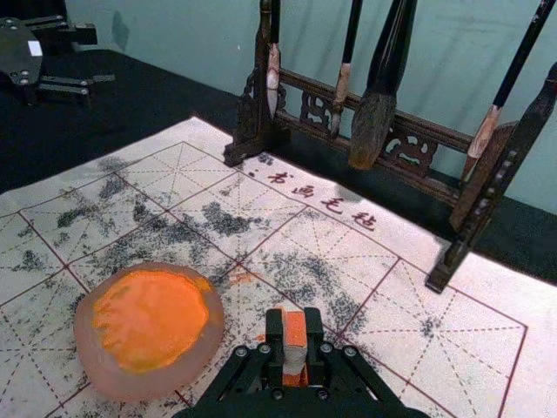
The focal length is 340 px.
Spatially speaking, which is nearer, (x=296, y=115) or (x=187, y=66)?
(x=296, y=115)

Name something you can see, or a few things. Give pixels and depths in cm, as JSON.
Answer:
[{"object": "orange-ended block", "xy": [294, 331], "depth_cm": 14.4}]

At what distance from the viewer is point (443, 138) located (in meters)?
0.261

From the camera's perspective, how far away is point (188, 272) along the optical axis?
0.264 meters

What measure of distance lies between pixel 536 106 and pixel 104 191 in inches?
14.75

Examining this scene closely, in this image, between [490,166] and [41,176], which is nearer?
[490,166]

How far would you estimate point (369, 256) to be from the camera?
0.296 metres

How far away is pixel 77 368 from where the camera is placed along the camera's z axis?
0.218 meters

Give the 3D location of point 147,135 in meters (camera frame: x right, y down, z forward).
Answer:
(-0.170, -0.097, 0.451)

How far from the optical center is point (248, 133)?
395 millimetres

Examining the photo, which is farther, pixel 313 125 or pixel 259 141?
pixel 259 141

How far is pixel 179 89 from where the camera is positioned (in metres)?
0.576

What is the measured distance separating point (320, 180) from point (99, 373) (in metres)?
0.270

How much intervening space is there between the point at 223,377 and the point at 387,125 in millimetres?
226

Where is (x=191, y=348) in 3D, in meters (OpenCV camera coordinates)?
(-0.054, 0.088, 0.215)

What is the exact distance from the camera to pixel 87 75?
612 mm

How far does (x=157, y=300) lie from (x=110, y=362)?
0.048 meters

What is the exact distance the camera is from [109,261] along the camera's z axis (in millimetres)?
284
